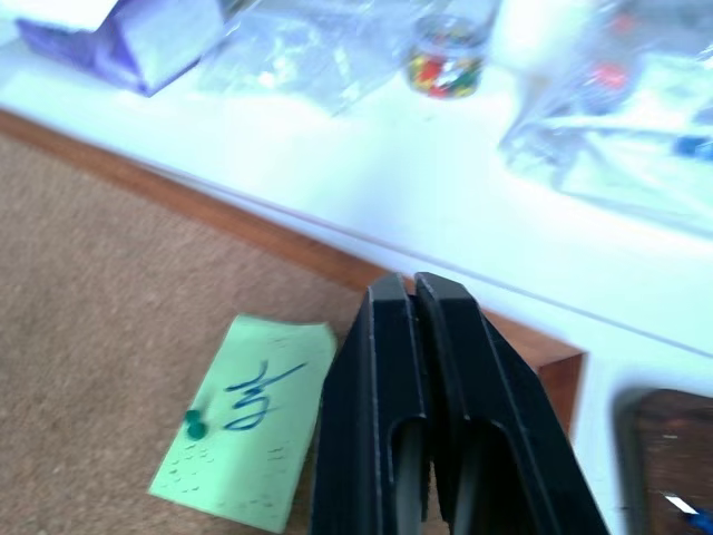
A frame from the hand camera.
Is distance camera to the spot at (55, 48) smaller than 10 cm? no
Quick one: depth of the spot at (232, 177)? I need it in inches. 10.8 in
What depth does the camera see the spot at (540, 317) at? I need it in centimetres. 22.5 cm
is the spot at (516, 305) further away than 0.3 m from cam no
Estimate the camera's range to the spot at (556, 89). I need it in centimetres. 29.4 cm
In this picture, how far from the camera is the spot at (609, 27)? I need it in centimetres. 27.1 cm
